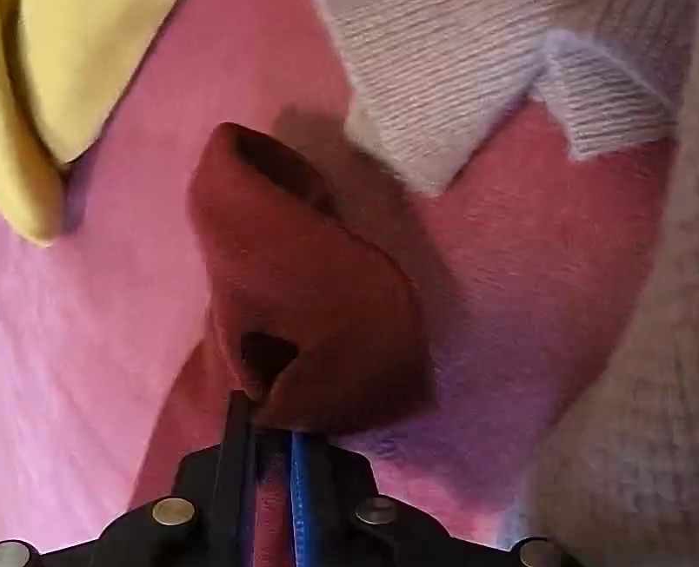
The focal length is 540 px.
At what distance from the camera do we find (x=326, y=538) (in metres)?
0.076

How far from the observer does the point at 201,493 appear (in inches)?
3.34

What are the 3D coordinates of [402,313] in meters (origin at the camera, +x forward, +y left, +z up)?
(0.117, -0.012, -0.007)

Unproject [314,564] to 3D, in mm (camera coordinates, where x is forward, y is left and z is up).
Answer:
(71, 4, -41)

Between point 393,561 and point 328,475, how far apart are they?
0.024m

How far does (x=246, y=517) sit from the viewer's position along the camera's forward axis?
0.081 meters

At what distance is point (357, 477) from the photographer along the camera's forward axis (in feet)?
0.304

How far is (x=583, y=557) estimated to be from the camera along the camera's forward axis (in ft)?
0.244

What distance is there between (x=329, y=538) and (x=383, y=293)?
2.21 inches

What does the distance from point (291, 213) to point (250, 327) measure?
0.093 feet

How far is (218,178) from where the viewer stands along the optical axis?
129mm

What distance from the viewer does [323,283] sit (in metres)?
0.119

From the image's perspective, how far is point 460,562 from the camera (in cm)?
6.7

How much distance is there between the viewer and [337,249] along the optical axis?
12.0 centimetres

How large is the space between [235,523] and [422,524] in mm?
29

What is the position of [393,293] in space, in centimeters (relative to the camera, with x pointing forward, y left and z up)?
(11.7, -1.0, -0.2)
